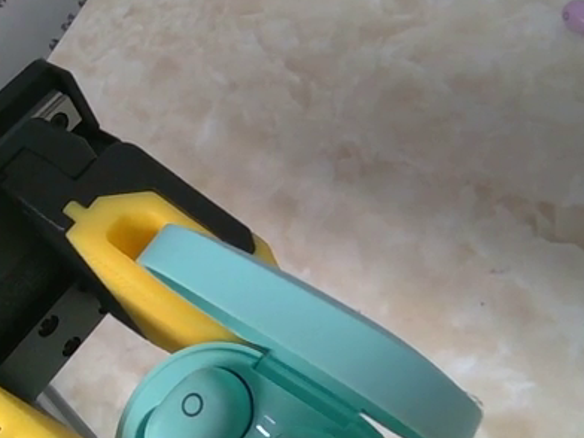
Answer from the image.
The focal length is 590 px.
Along the camera's viewing axis, the spot at pixel column 192, row 96 is 48.6 centimetres out.
The distance from the camera to the spot at pixel column 580, row 67 exceeds that to the spot at pixel column 40, row 303 by 20.2 centimetres.
The difference in camera distance, the spot at pixel column 23, row 121 minus the spot at pixel column 262, row 301, is 6.0 centimetres.
The straight-line distance between the spot at pixel column 245, row 102 and the spot at pixel column 40, row 303 is 32.8 centimetres.
The spot at pixel column 113, row 215 appears at a camera distance of 12.2 centimetres.
Looking through the camera, the spot at pixel column 245, row 102 is about 45.9 centimetres away.
